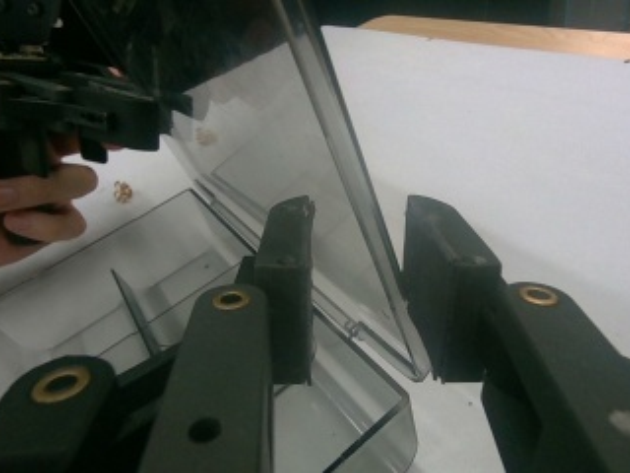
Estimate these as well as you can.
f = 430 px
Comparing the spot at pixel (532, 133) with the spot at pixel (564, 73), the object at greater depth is the spot at pixel (564, 73).
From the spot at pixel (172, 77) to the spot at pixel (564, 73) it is 30.7 centimeters.
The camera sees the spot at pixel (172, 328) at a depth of 22.6 centimeters.
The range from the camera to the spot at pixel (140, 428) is 6.2 centimeters.
